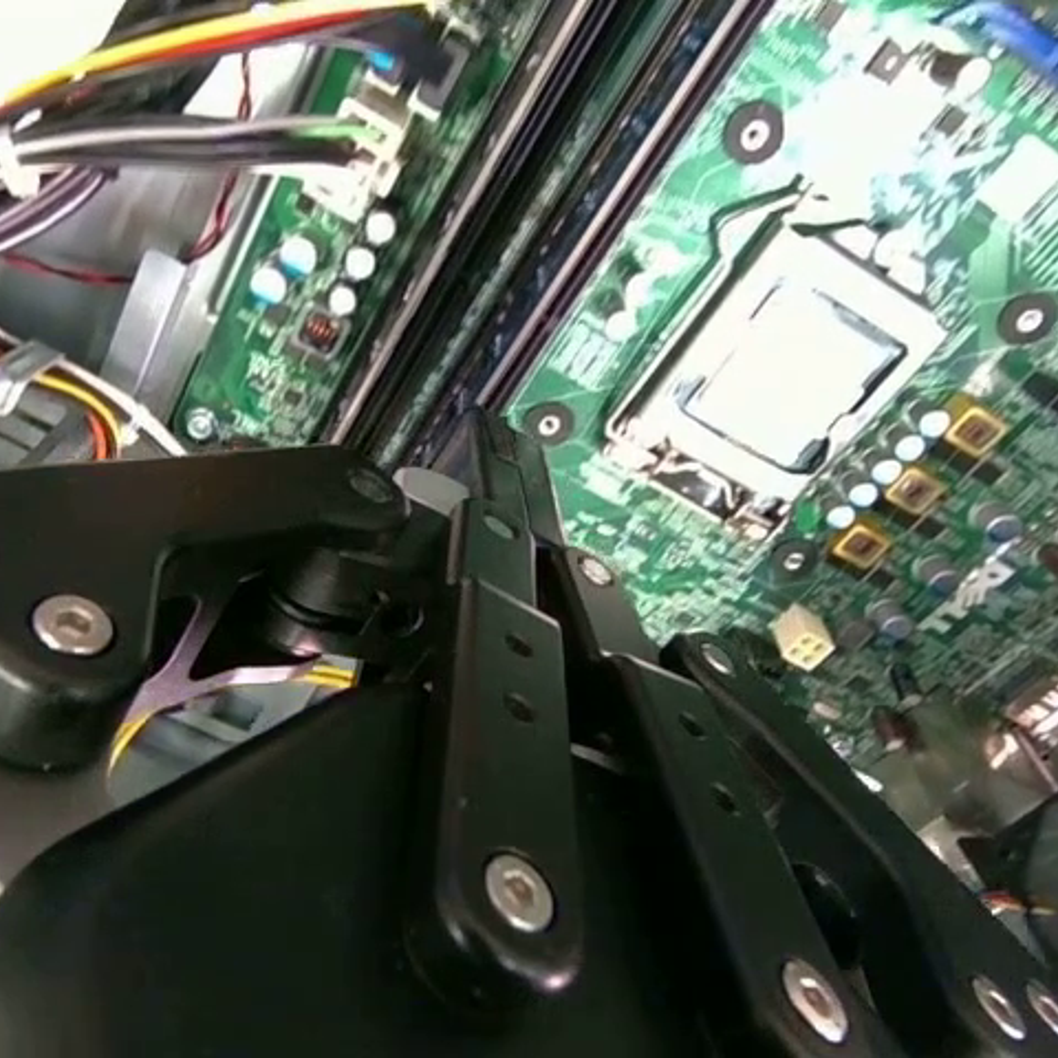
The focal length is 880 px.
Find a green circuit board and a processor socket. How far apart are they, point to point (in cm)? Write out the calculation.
Green circuit board: at (948, 177), depth ≈ 17.4 cm
Processor socket: at (796, 342), depth ≈ 18.9 cm
Offset in the image plane ≈ 3.9 cm
Depth offset = 18.9 − 17.4 = 1.5 cm
Total distance = √(offset in the image plane² + depth offset²) = √(3.9² + 1.5²) = 4.2 cm
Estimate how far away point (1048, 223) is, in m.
0.177
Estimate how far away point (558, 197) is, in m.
0.177
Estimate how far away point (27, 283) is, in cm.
21.4
